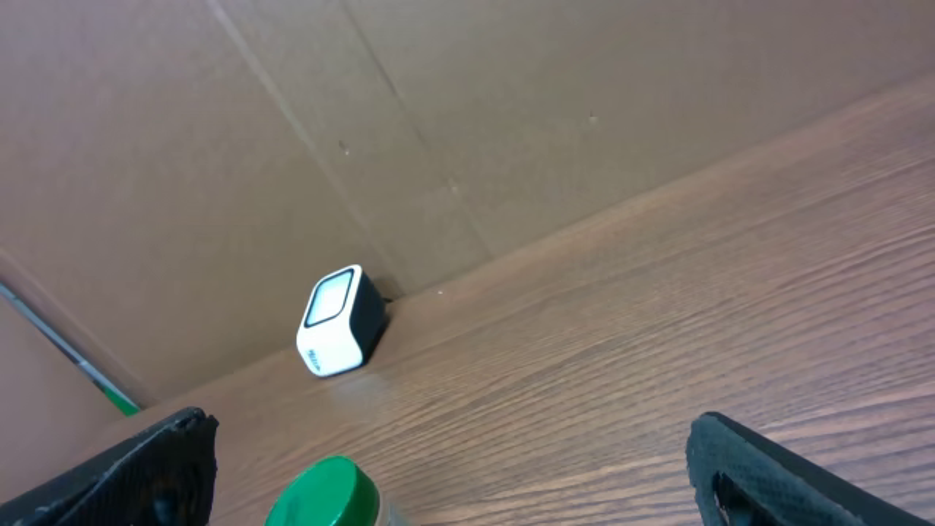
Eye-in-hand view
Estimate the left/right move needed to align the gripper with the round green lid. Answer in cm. 7.8cm left
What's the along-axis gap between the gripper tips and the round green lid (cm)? roughly 11.9cm
